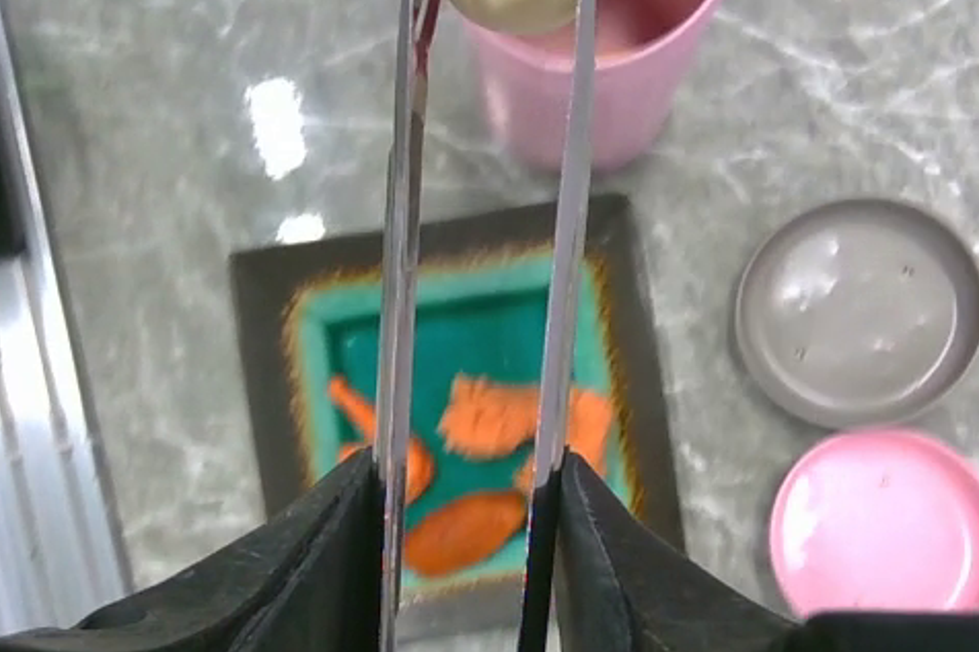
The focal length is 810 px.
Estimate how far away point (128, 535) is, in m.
0.44
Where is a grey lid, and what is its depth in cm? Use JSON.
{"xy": [860, 301], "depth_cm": 40.4}
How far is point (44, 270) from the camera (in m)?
0.44
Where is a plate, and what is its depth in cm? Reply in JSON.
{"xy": [887, 521], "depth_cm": 40.9}
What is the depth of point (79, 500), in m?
0.44
